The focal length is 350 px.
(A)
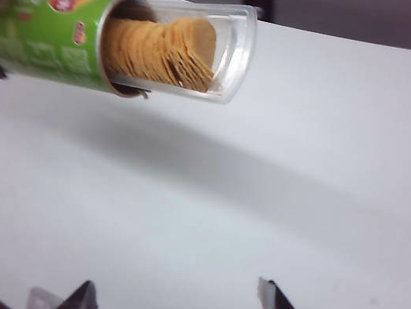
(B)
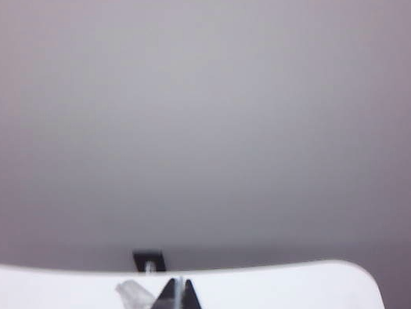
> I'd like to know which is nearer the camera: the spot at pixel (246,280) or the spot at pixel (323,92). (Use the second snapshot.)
The spot at pixel (246,280), it seems.
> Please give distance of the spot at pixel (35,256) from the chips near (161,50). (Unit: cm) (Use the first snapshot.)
roughly 29.0 centimetres
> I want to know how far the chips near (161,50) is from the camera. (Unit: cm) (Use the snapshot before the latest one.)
Somewhere near 20.7 centimetres.
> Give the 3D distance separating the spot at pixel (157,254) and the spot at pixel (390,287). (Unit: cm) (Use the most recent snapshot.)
Roughly 63.2 centimetres.
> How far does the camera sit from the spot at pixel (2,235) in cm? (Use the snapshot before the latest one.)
It's 40.4 centimetres away.
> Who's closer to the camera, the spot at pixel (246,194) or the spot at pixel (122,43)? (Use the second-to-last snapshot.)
The spot at pixel (122,43) sits closer.
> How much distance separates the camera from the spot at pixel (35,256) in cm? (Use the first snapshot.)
38.6 centimetres from the camera.
